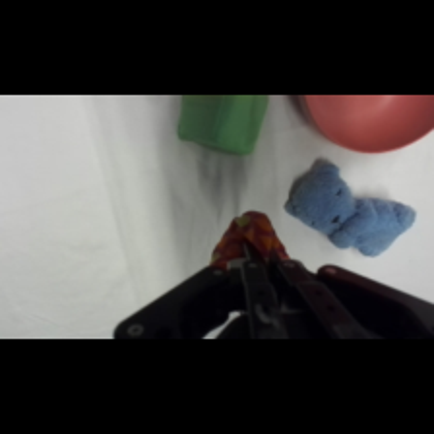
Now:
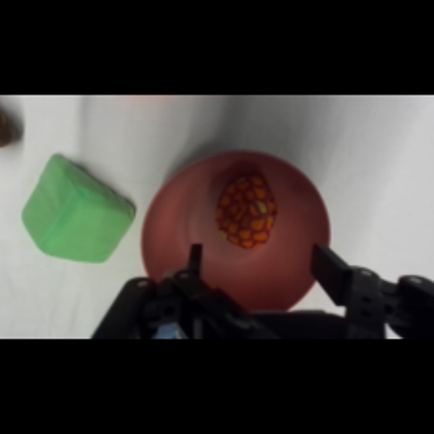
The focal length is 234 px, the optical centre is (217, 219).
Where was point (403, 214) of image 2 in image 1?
out of view
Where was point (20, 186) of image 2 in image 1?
[167, 110]
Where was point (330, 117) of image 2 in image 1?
out of view
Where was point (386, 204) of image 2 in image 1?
out of view
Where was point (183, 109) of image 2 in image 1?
out of view
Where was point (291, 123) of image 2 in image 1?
out of view
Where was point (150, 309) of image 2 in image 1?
on the gripper
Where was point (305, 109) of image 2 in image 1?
out of view
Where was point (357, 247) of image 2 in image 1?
out of view
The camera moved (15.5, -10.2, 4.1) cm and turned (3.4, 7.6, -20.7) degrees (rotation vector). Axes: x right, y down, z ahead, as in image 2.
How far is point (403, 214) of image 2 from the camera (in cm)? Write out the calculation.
Match in image 1: out of view, so can't triangulate
Depth by eye ≈ 28.4 cm
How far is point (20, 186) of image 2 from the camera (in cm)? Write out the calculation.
Match in image 1: (167, 110)
Lens distortion: small
Without the rotation = (167, 110) rotated by (-3.4, -7.6, 20.7) degrees = (176, 108)
Disparity in x = 176 - 20 = 156 px
Pixels from centre = 176 - 217 = -41 px
Depth = (focal length · move right - pixels from centre · move ahead) / disparity = (234 · 15.5 - (-41) · 4.1) / 156 = (3627 - (-168.1)) / 156 = 3795.1 / 156 = 24.3 cm
